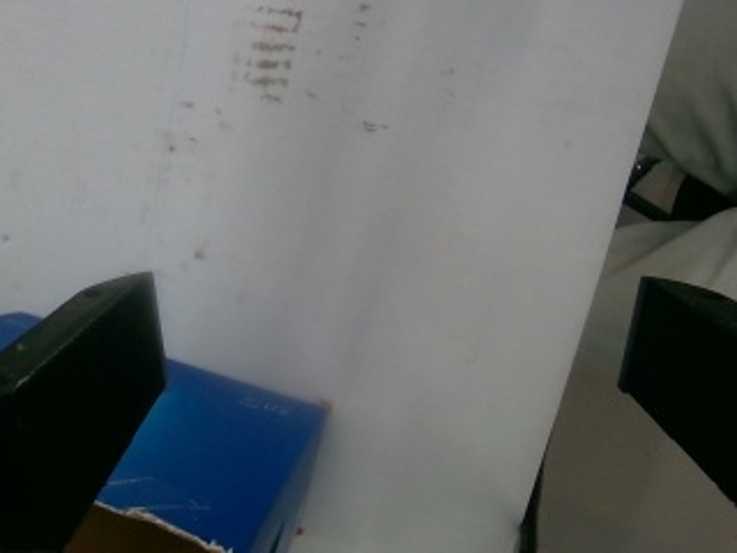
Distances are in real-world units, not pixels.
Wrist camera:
[request] Give me the direct distance from pixel [378, 427] to pixel [72, 192].
[reply] Around 27.4 centimeters
[request] i need the depth for pixel [10, 77]
[reply] Around 34.6 centimeters
[request] Judging from the image, how far is pixel [489, 88] from pixel [332, 491]?
[reply] Around 28.6 centimeters
[request] What's the spatial distance between pixel [247, 243] and pixel [10, 77]?
[reply] Around 21.5 centimeters
[request] Find the distance between pixel [247, 243] and the camera.
[reply] Around 33.7 centimeters
